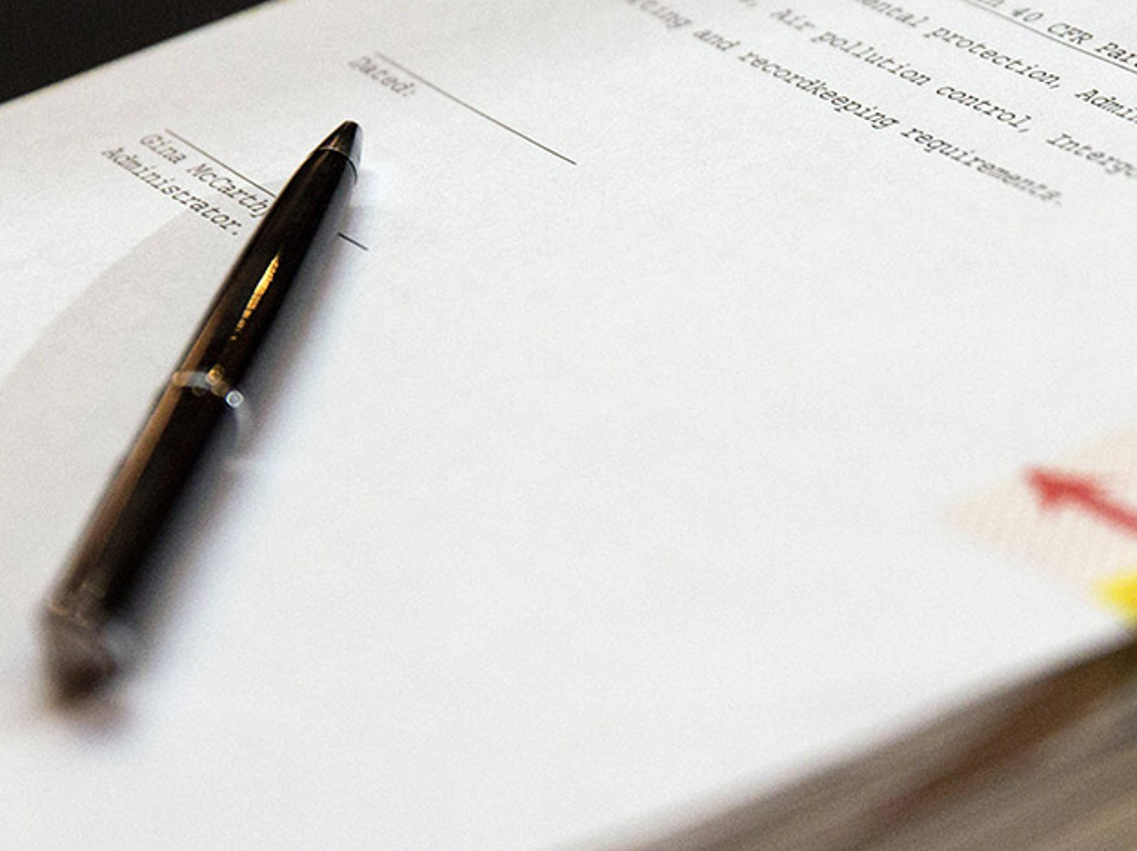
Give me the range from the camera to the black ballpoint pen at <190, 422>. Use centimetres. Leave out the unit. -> 37.4
